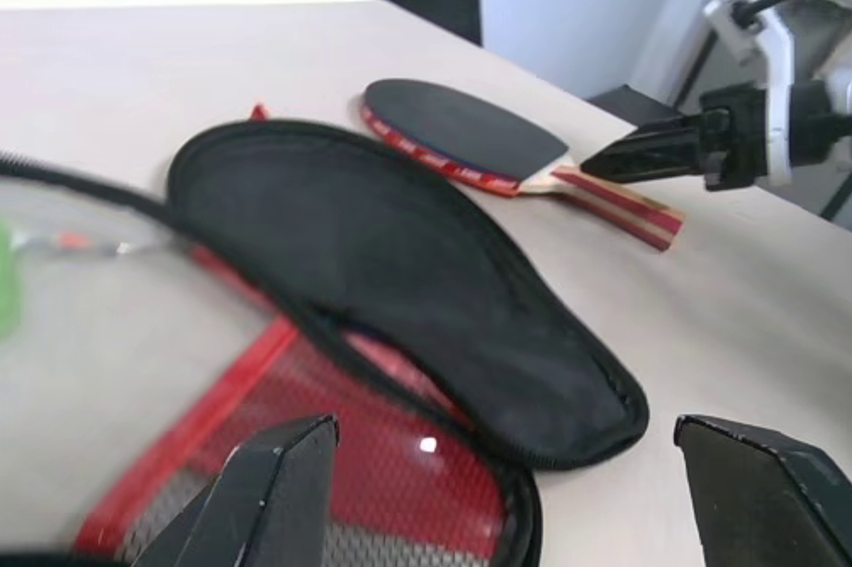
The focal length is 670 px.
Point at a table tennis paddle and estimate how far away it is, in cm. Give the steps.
Pixel: (482, 146)
Opposite edges: (364, 98), (681, 224)
Span in pixels = √((681 - 364)² + (224 - 98)²) = 341 px
Real span ≈ 24.6 cm
Distance from the camera = focal length × real span / span in pixels = 670 × 24.6 / 341 = 48.3 cm
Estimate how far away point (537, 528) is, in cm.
22.4
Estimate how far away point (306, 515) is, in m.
0.083
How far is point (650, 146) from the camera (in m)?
0.424
